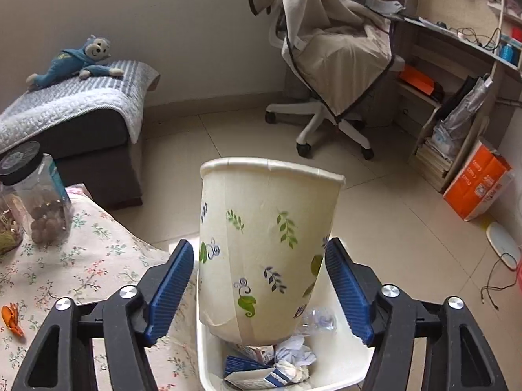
1. Quick check: width of the paper cup?
5.2cm
2. What's the range from the camera to the paper cup?
8.5cm
